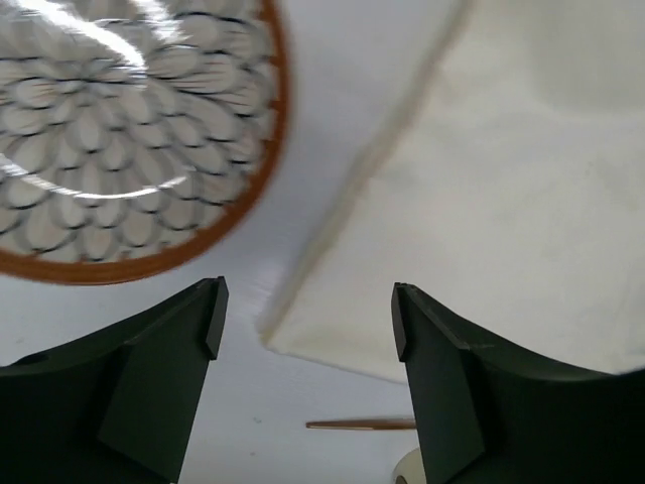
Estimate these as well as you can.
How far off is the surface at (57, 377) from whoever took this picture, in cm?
around 6.2 centimeters

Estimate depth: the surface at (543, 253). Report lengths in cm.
around 35.8 centimeters

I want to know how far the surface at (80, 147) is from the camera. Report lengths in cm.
around 21.4 centimeters

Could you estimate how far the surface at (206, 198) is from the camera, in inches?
around 9.2 inches

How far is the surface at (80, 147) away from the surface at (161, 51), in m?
around 0.068 meters

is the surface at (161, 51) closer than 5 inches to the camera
no

